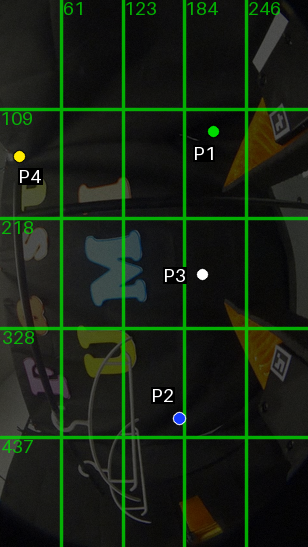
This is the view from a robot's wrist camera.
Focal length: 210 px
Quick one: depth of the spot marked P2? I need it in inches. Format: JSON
{"estimate_in": 38.4}
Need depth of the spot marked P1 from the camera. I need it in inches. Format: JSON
{"estimate_in": 35.2}
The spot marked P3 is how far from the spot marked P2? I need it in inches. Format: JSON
{"estimate_in": 33.2}
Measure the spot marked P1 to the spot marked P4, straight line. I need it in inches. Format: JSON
{"estimate_in": 49.9}
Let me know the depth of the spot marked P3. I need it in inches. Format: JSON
{"estimate_in": 39.3}
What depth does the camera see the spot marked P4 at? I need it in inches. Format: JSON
{"estimate_in": 31.2}
